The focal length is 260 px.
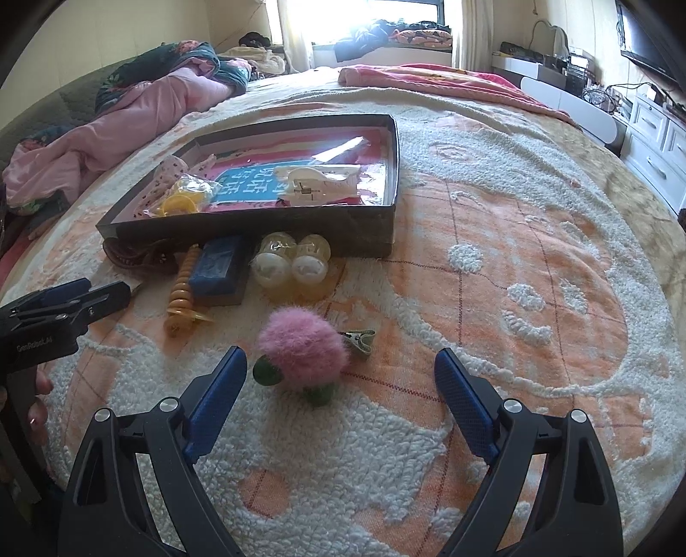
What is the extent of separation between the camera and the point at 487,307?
13.3cm

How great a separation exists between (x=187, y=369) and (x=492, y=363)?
16.0cm

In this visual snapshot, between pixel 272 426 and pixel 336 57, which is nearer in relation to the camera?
pixel 272 426

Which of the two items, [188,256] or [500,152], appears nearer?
[188,256]

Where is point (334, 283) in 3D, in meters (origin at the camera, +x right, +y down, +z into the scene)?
(-0.004, 0.001, 0.160)

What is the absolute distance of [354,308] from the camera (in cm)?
14.5

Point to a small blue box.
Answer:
(218, 270)

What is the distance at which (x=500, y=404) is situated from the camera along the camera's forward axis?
67mm

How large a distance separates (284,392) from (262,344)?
0.094 feet

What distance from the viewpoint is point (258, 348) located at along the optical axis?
13.2 centimetres

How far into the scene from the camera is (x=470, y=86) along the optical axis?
22.68 inches

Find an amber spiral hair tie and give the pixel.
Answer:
[184,291]

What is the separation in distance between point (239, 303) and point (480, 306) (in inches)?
5.65

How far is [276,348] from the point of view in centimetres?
9.9

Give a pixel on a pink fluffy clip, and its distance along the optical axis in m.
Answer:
(304, 351), 0.098 m

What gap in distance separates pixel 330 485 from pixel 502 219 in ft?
0.720

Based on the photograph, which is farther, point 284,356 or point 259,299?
point 259,299

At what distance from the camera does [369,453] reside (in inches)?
3.59

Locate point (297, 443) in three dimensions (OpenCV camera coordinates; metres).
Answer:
(-0.018, 0.070, 0.097)

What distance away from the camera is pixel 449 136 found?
309 millimetres

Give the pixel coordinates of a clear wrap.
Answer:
(291, 261)
